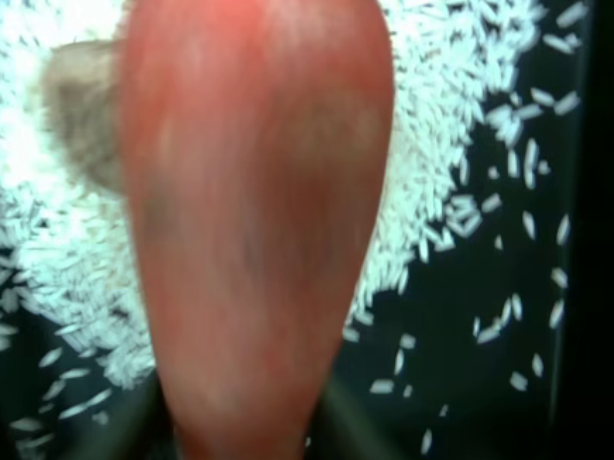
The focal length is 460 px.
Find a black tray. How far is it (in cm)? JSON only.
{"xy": [511, 284], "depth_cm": 13.2}
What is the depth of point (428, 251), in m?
0.127
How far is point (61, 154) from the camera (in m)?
0.112
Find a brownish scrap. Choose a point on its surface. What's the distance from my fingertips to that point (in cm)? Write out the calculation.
Where the fingertips would meet: pixel (237, 390), depth ≈ 9.5 cm
Brownish scrap: pixel (78, 107), depth ≈ 10.9 cm
Forward = object depth − fingertip depth = 10.9 − 9.5 = 1.4 cm
Right of the fingertips ≈ -3.8 cm
Down from the fingertips ≈ -6.2 cm
Distance = √(forward² + right² + down²) = √(1.4² + (-3.8)² + (-6.2)²) = 7.4 cm
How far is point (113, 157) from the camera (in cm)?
11.3
